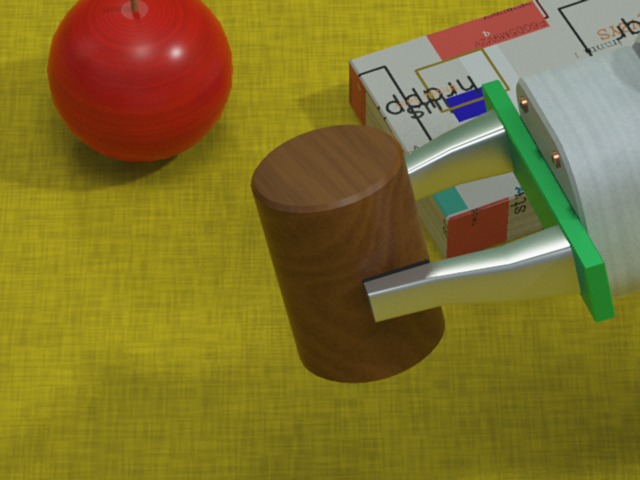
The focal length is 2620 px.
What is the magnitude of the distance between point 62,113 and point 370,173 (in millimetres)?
249

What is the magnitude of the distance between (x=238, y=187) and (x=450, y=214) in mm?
87

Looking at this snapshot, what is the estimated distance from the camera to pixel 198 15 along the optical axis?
94.8cm

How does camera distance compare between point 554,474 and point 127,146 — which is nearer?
point 554,474

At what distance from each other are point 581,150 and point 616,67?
0.04 m

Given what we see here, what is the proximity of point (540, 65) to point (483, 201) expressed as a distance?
7.0 cm

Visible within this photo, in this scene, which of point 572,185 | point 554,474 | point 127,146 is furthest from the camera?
point 127,146

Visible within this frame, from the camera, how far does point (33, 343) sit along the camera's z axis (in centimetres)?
92.5

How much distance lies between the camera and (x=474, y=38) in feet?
3.23

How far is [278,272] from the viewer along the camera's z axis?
749 millimetres

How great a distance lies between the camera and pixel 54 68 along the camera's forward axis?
3.113ft

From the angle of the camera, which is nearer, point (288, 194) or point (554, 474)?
point (288, 194)

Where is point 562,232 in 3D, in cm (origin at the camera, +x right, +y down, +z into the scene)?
(6.7, -0.2, 72.7)

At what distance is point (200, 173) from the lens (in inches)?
38.36

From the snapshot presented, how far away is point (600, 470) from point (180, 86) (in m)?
0.20

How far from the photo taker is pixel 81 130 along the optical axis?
3.118 feet

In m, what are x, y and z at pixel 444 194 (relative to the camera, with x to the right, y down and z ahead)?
(0.044, -0.016, 0.934)

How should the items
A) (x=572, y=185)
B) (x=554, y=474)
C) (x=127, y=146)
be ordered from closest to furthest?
(x=572, y=185), (x=554, y=474), (x=127, y=146)

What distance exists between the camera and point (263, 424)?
90.1 cm

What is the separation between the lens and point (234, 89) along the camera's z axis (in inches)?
39.42

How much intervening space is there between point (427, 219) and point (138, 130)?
0.358ft

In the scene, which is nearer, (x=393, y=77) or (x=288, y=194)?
(x=288, y=194)

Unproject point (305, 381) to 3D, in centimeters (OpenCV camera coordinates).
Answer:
(-0.5, 4.9, 91.2)
